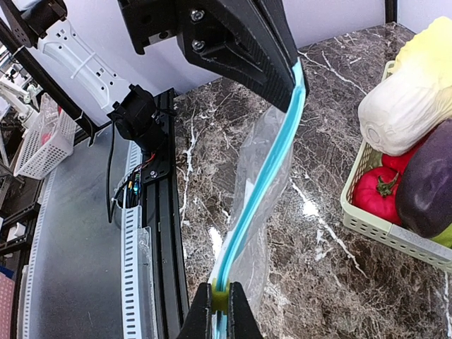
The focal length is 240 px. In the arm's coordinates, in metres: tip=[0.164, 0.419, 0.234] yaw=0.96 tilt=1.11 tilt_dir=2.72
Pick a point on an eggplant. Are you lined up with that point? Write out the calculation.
Eggplant: at (424, 192)
Spot straight below the gripper: (220, 292)
Gap right in the image ≈ 0.156 m
Gap up in the image ≈ 0.064 m
Image right, in the arm's axes = (cos(yaw), sin(yaw)) = (cos(0.96), sin(0.96)) = (0.574, 0.819)
Image up, in the arm's axes = (-sin(yaw), cos(yaw)) = (-0.819, 0.574)
Move = gap right × image right + gap up × image up = 0.156 × (0.574, 0.819) + 0.064 × (-0.819, 0.574) = (0.037, 0.164) m
Goal = tip + move = (0.164, 0.419) + (0.037, 0.164) = (0.201, 0.583) m
Length of the move = √(0.037² + 0.164²) = 0.168 m
Lined up (within 0.02 m)? 0.168 ≥ 0.02, so no
